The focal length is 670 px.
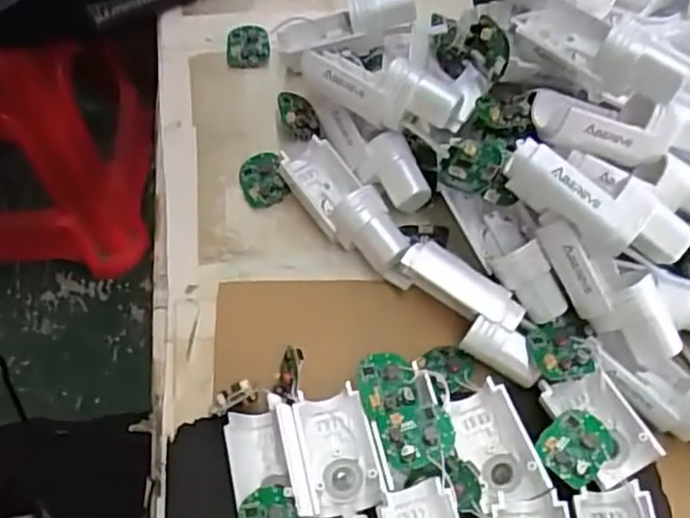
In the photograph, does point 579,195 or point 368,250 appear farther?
point 368,250

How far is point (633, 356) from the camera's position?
0.348 metres

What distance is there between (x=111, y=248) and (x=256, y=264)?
0.767 meters

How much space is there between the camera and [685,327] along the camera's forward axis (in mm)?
355

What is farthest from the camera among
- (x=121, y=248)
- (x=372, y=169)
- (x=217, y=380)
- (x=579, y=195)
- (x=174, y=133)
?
(x=121, y=248)

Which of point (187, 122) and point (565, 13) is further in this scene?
point (187, 122)

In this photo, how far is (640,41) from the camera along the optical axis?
0.328 m

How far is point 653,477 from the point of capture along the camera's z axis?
0.328 metres

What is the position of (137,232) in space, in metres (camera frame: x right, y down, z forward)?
(-0.345, -0.044, 1.117)

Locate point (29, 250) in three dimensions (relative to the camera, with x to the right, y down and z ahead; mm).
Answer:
(-495, -13, 1053)

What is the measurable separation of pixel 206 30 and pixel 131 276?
0.770 metres

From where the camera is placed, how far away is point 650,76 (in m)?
0.334

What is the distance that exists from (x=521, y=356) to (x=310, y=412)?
0.370 feet

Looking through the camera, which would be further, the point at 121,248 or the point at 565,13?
the point at 121,248

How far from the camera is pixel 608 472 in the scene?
0.328 m

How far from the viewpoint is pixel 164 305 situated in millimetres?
380

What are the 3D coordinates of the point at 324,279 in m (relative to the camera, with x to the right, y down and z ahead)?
(-0.012, 0.012, 0.386)

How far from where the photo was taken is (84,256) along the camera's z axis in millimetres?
1066

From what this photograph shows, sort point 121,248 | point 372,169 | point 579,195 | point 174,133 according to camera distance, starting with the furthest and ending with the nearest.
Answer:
point 121,248
point 174,133
point 372,169
point 579,195

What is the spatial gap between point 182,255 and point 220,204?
0.144ft

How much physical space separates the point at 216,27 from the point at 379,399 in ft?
0.959

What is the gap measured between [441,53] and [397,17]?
1.43 inches

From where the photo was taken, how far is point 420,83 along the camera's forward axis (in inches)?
14.54
